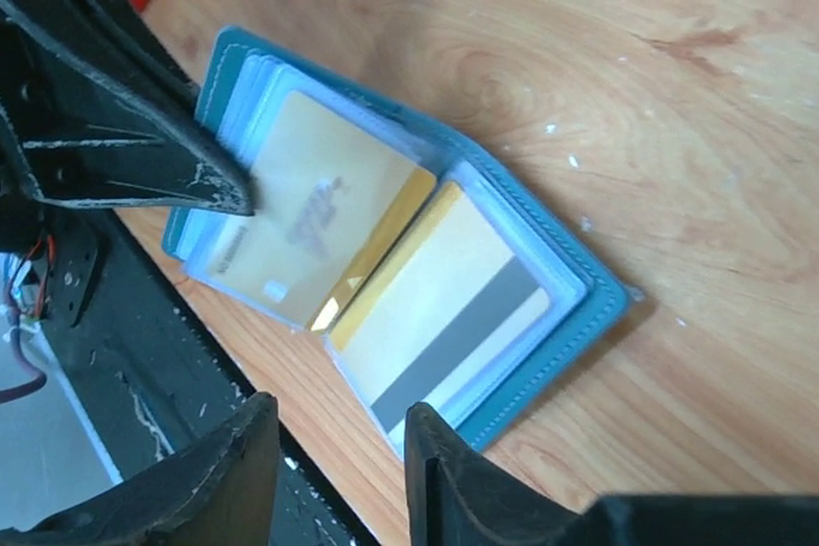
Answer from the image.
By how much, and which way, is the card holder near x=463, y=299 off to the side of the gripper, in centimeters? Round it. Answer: About 4 centimetres right.
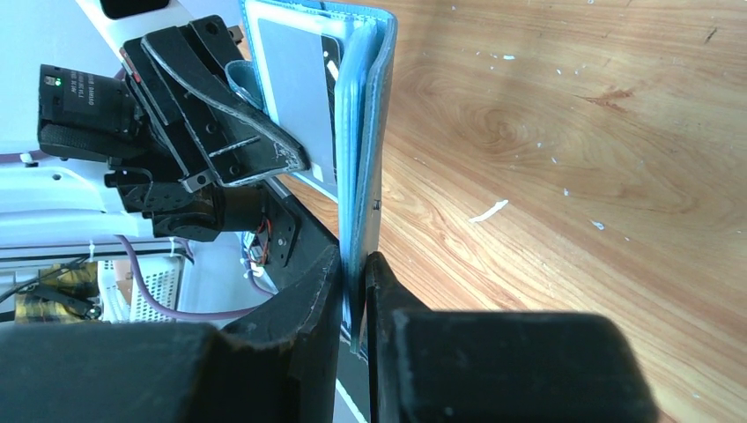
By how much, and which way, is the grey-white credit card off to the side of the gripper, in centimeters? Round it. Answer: About 2 centimetres left.
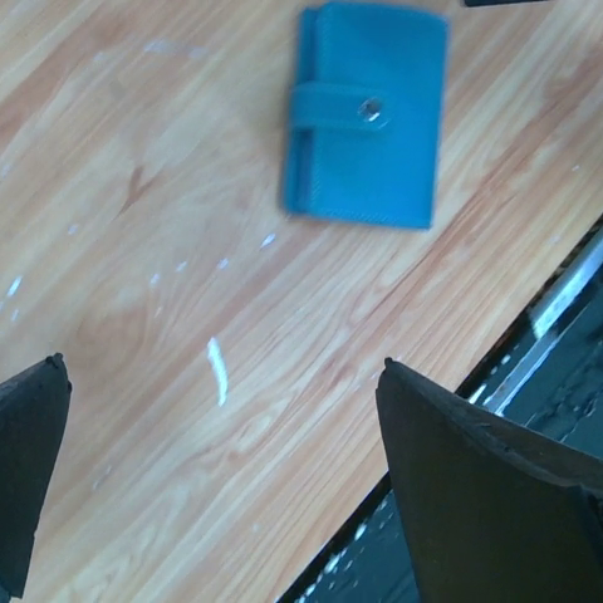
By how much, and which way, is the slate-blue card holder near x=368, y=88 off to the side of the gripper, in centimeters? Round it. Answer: About 7 centimetres right.
